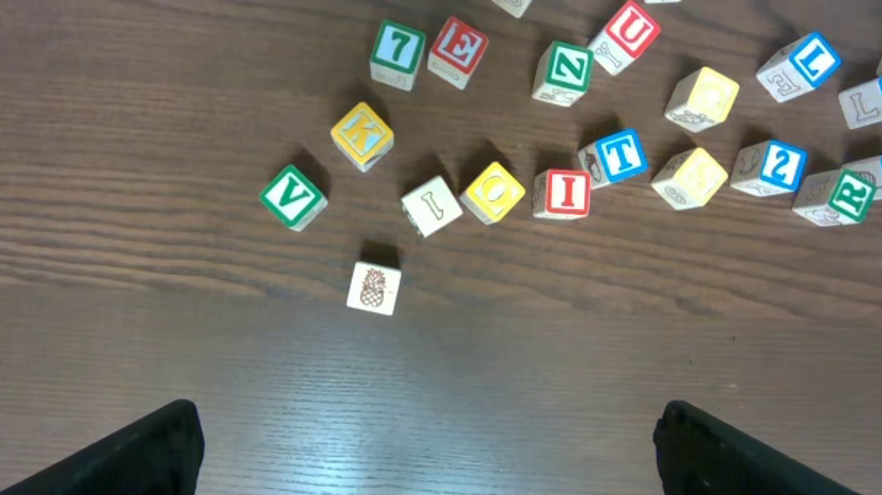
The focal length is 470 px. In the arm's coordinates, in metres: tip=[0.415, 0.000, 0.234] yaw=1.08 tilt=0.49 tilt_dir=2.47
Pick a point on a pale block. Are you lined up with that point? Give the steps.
Pale block: pixel (374, 282)
Where the gripper would land: (389, 318)
Offset right in the image ≈ -0.011 m
Offset up in the image ≈ 0.026 m
Image right, in the arm's axes = (cos(yaw), sin(yaw)) = (cos(1.08), sin(1.08)) = (0.471, 0.882)
Image up, in the arm's axes = (-sin(yaw), cos(yaw)) = (-0.882, 0.471)
Move = offset right · image right + offset up · image up = -0.011 · (0.471, 0.882) + 0.026 · (-0.882, 0.471) = (-0.028, 0.003) m
Goal = tip + move = (0.415, 0.000) + (-0.028, 0.003) = (0.387, 0.003) m
Length of the move = √((-0.028)² + 0.003²) = 0.028 m
Lined up (within 0.02 m)? 0.028 ≥ 0.02, so no
